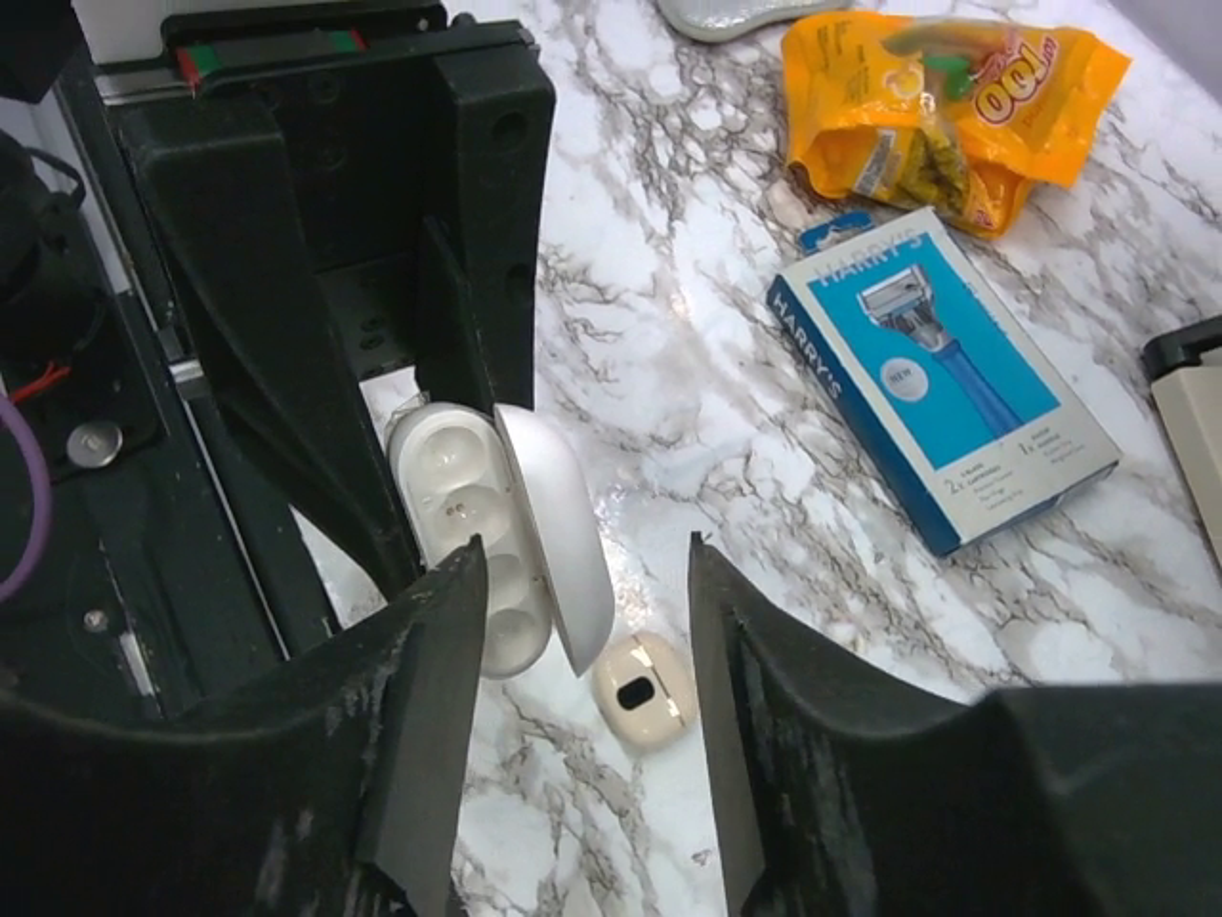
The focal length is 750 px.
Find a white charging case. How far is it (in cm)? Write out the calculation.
Location: (506, 482)
Edge pixels: (463, 408), (549, 639)
Size in pixels = √((549 − 463)² + (639 − 408)²) = 246 px
Physical size ≈ 5.9 cm
Depth = focal length × physical size / size in pixels = 750 × 5.9 / 246 = 18.0 cm
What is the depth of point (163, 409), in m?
0.43
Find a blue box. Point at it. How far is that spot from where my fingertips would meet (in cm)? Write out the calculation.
Where the fingertips would meet: pixel (585, 562), depth ≈ 14.9 cm
Blue box: pixel (978, 438), depth ≈ 41.4 cm
Ahead = object depth − fingertip depth = 41.4 − 14.9 = 26.5 cm
Right of the fingertips ≈ 20.7 cm
Down from the fingertips ≈ -3.3 cm
Distance = √(ahead² + right² + down²) = √(26.5² + 20.7² + (-3.3)²) = 33.8 cm
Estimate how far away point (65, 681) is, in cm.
37.8
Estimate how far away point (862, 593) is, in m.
0.41
